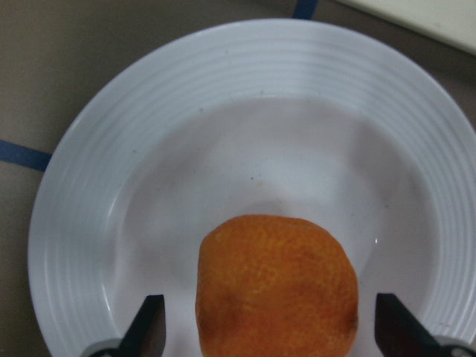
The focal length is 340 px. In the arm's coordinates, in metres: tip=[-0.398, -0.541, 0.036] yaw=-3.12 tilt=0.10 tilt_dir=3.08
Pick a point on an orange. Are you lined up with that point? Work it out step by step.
Orange: pixel (278, 294)
Where the gripper would land: (266, 303)
Offset right in the image ~ -0.002 m
Offset up in the image ~ 0.019 m
Image right, in the arm's axes = (cos(yaw), sin(yaw)) = (cos(-3.12), sin(-3.12)) = (-1.000, -0.022)
Image up, in the arm's axes = (-sin(yaw), cos(yaw)) = (0.022, -1.000)
Move = offset right * image right + offset up * image up = -0.002 * (-1.000, -0.022) + 0.019 * (0.022, -1.000) = (0.002, -0.019) m
Goal = tip + move = (-0.398, -0.541) + (0.002, -0.019) = (-0.396, -0.560) m
Length of the move = sqrt(0.002**2 + (-0.019)**2) = 0.019 m
Lined up (within 0.02 m)? 0.019 < 0.02, so yes
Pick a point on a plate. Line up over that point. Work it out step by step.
Plate: pixel (296, 118)
Where the gripper would land: (266, 303)
Offset right in the image ~ 0.017 m
Offset up in the image ~ 0.086 m
Image right, in the arm's axes = (cos(yaw), sin(yaw)) = (cos(-3.12), sin(-3.12)) = (-1.000, -0.022)
Image up, in the arm's axes = (-sin(yaw), cos(yaw)) = (0.022, -1.000)
Move = offset right * image right + offset up * image up = 0.017 * (-1.000, -0.022) + 0.086 * (0.022, -1.000) = (-0.015, -0.086) m
Goal = tip + move = (-0.398, -0.541) + (-0.015, -0.086) = (-0.413, -0.627) m
Length of the move = sqrt((-0.015)**2 + (-0.086)**2) = 0.087 m
Lined up to begin with (within 0.02 m)? 0.087 >= 0.02, so no
